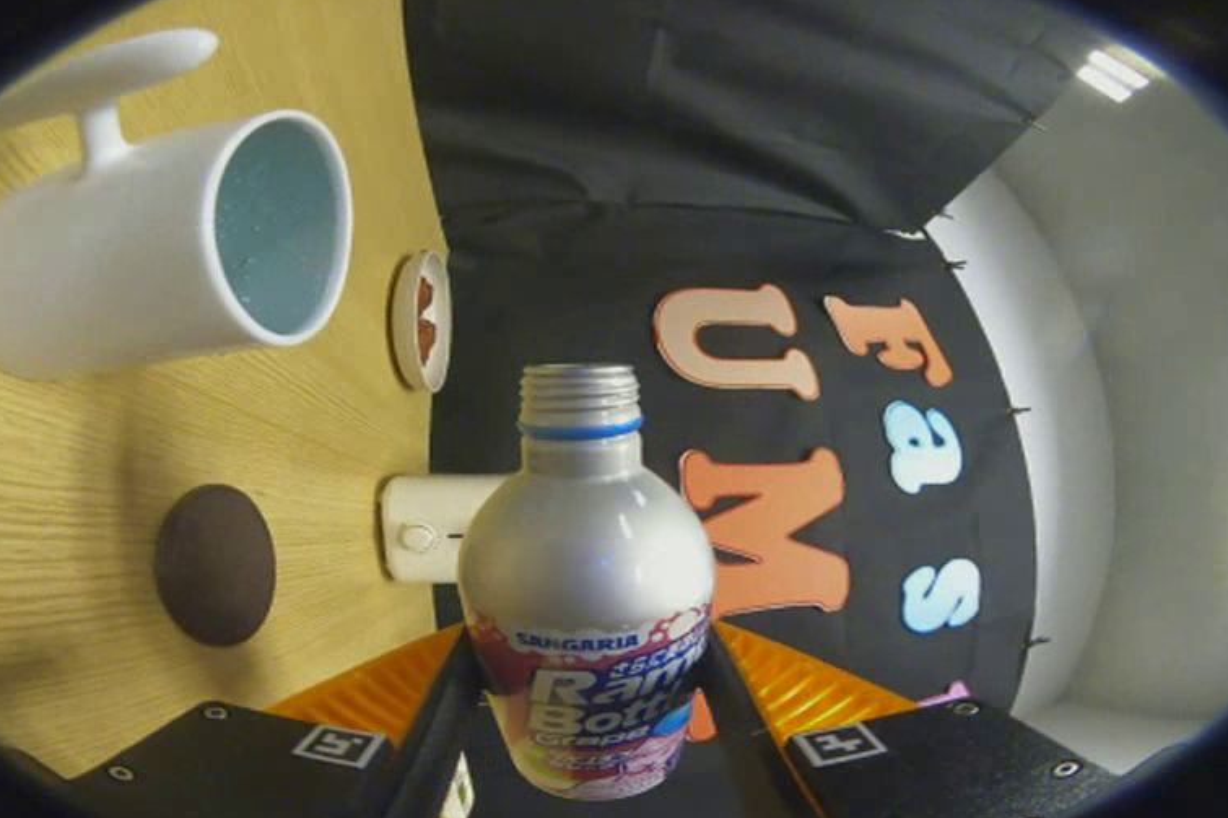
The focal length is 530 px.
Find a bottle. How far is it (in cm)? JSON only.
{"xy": [587, 553], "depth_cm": 10.5}
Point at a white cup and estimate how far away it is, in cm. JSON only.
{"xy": [168, 252], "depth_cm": 5.1}
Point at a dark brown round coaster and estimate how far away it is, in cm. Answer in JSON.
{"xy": [212, 561], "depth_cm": 19.8}
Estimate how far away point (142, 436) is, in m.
0.150
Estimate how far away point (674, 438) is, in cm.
81.3
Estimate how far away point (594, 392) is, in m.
0.109
